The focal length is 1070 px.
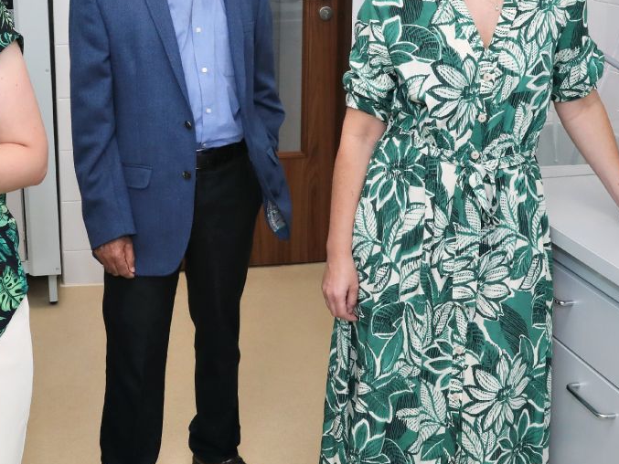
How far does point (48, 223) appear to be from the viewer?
374 centimetres

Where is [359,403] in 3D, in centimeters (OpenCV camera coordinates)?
(9, 33, 213)

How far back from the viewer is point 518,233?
6.69 ft

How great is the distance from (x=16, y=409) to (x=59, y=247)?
2266 millimetres

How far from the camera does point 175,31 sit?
7.17 ft

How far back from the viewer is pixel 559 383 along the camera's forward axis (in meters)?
2.27

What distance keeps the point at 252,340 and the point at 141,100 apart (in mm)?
1577

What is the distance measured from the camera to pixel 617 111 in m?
3.23

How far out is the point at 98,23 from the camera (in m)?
2.12

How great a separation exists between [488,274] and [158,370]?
80 cm

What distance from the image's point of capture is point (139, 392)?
2398 mm

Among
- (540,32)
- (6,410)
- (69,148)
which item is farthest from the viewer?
(69,148)

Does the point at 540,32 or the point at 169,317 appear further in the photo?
the point at 169,317

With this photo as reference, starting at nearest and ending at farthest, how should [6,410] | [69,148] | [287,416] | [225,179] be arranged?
[6,410]
[225,179]
[287,416]
[69,148]

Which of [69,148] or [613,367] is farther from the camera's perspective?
[69,148]

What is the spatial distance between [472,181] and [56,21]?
2185 millimetres

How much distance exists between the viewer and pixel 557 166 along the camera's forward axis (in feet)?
8.68

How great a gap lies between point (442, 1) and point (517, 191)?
0.37 meters

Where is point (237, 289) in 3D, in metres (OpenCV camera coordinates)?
(-0.17, 0.13, 2.50)

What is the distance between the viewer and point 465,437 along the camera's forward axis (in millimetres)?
2134

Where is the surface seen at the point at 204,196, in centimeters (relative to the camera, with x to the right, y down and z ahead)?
(-23, -8, 231)

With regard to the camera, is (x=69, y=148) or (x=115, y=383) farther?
(x=69, y=148)

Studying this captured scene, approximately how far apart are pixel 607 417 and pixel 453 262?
0.41 metres
